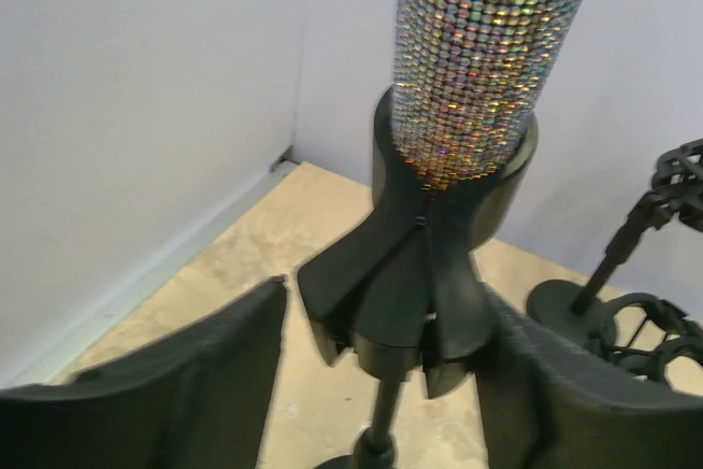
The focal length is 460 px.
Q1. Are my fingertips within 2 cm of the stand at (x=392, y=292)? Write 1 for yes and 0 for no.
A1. 0

